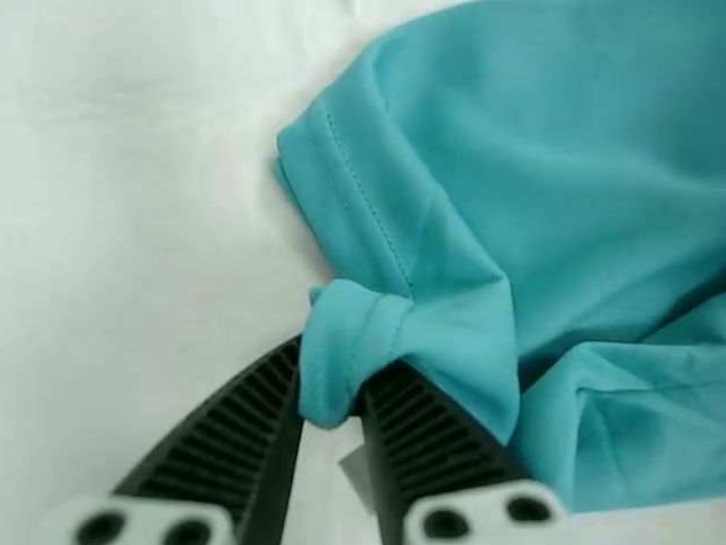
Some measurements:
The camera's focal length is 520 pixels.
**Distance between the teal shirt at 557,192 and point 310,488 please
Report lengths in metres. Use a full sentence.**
The segment joining the teal shirt at 557,192 and point 310,488 has a length of 0.118m.

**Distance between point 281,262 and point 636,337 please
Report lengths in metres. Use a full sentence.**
The segment joining point 281,262 and point 636,337 has a length of 0.108m.

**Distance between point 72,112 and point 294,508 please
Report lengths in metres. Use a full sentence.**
The segment joining point 72,112 and point 294,508 has a length of 0.159m.

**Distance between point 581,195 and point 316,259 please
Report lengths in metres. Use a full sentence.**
The segment joining point 581,195 and point 316,259 has a length of 0.082m.

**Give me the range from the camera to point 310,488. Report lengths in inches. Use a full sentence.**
Point 310,488 is at a depth of 6.5in.

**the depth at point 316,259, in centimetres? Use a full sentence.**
The z-distance from the camera to point 316,259 is 16.7cm.

